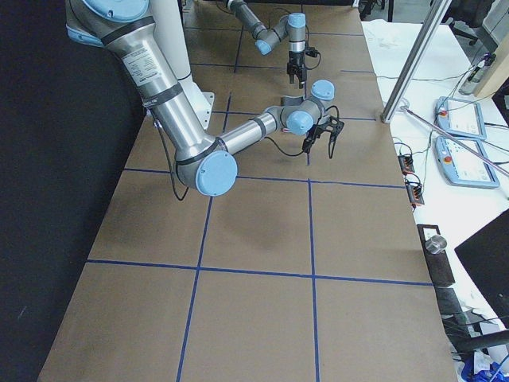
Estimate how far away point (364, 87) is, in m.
1.604
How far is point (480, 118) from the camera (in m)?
1.576
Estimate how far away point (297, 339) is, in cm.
89.5
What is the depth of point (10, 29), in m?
0.718
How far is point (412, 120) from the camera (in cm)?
159.7
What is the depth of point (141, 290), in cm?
97.9
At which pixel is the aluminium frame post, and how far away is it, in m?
(435, 15), 1.026 m
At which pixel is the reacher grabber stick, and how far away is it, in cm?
(404, 105), 164.9 cm
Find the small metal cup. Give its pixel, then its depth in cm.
(437, 244), 108.4 cm
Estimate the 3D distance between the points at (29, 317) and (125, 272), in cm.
29.3
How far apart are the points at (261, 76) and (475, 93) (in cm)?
125.1
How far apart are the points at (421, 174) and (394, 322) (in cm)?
75.5
